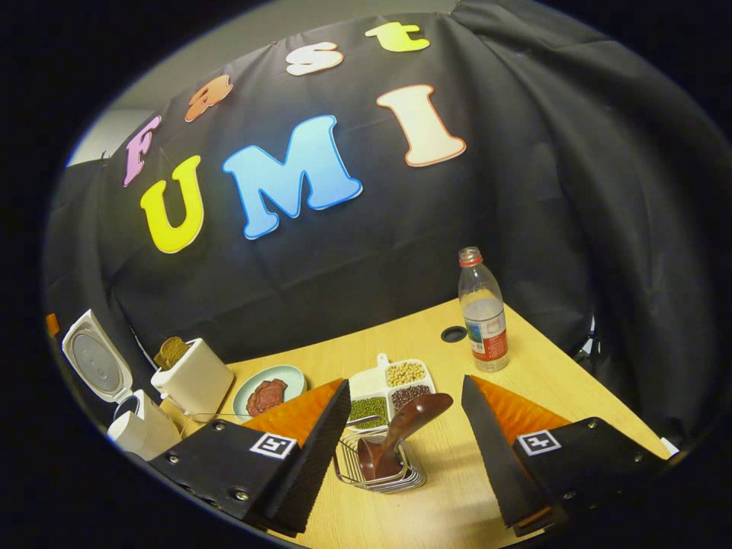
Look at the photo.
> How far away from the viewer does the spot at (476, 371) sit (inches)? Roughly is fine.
Depth: 13 inches.
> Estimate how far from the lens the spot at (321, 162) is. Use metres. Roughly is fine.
I'd say 0.55 metres.
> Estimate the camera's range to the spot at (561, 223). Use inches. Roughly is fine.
Roughly 18 inches from the viewpoint.
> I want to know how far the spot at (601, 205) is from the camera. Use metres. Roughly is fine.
Roughly 0.33 metres from the viewpoint.
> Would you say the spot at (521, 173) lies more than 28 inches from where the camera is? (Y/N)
N
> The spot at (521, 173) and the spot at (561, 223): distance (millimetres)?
Estimated: 183 millimetres.
